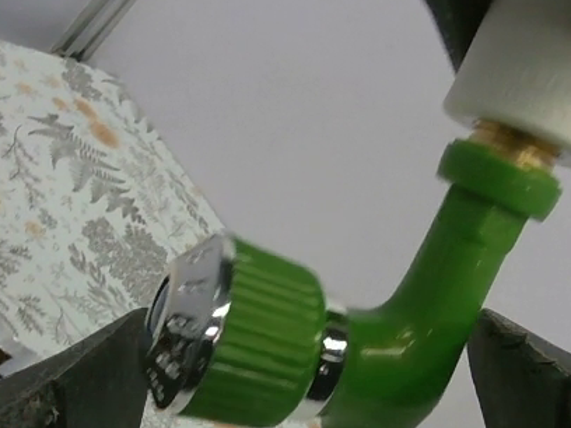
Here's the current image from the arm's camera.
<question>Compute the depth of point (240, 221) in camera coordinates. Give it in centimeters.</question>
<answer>roughly 75 centimeters</answer>
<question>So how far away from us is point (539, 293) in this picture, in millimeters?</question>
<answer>roughly 617 millimeters</answer>
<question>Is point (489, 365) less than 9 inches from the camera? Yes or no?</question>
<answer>yes</answer>
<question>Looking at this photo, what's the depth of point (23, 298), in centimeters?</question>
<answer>roughly 41 centimeters</answer>
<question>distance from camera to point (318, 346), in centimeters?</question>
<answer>roughly 11 centimeters</answer>
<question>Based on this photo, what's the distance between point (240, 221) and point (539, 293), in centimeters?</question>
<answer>roughly 39 centimeters</answer>
